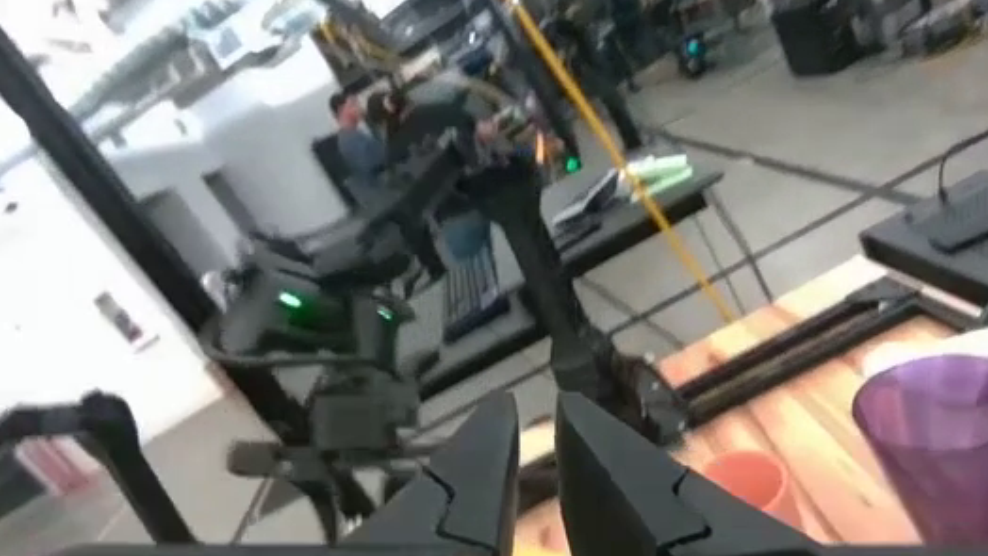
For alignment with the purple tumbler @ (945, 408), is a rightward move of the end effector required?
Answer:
yes
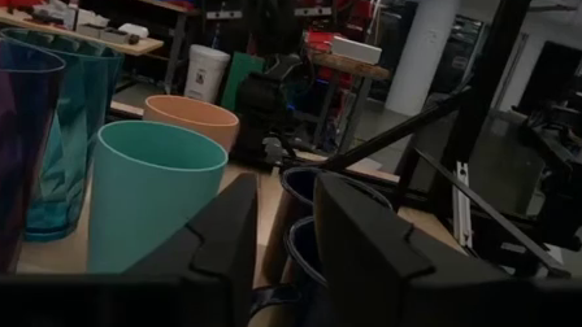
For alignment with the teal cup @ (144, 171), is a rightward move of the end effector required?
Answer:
no
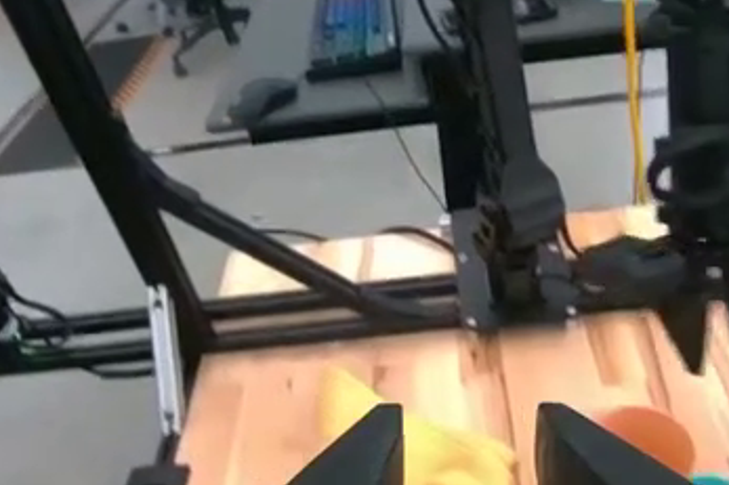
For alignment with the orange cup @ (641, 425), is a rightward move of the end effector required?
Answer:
yes
